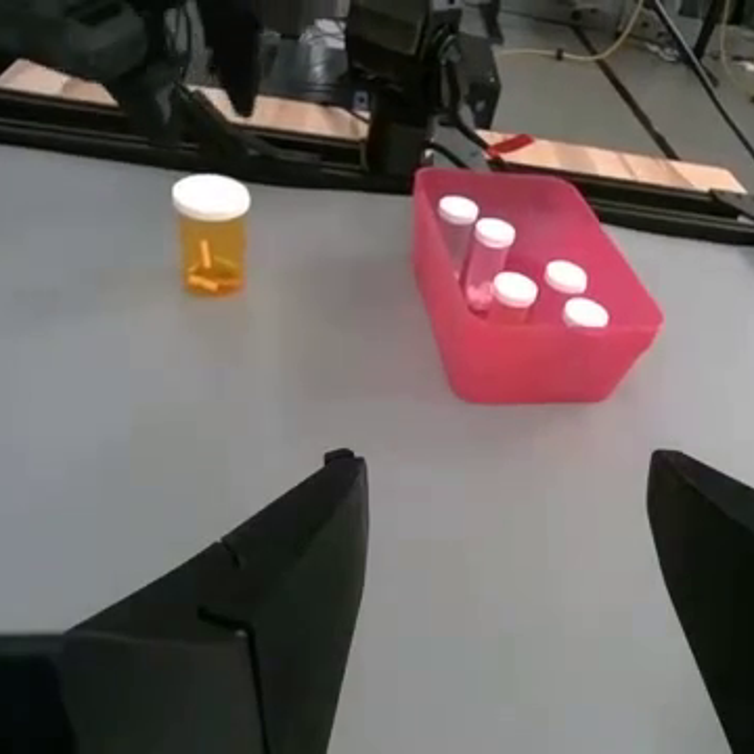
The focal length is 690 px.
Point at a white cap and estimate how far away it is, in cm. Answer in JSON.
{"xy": [210, 195], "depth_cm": 41.4}
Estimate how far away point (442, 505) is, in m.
0.355
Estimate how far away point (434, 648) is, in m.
0.297
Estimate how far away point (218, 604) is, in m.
0.063
